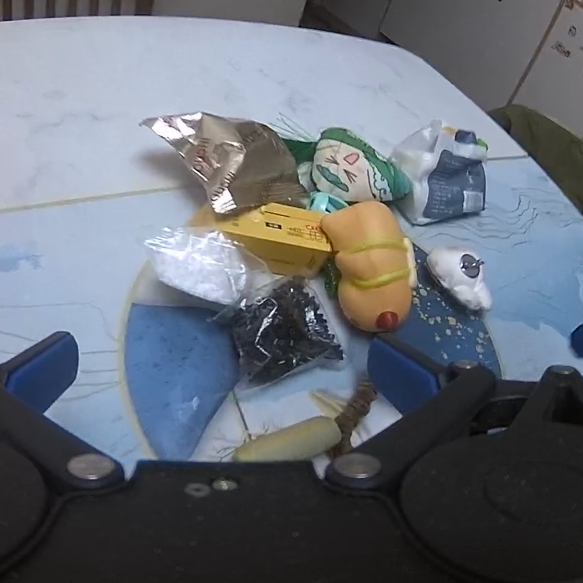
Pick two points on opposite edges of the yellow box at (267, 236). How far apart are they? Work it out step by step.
Actual span: about 8.2 cm
Endpoints: (193, 220), (331, 250)
Span in pixels = sqrt((331 - 193)^2 + (250 - 220)^2) = 141 px
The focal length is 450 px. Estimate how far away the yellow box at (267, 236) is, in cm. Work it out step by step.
Distance = focal length * actual span / span in pixels = 450 * 8.2 / 141 = 26.2 cm
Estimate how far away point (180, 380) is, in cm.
21.6
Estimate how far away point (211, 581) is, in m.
0.039
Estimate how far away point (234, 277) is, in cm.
22.6
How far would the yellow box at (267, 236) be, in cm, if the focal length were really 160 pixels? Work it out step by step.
Distance = focal length * actual span / span in pixels = 160 * 8.2 / 141 = 9.3 cm
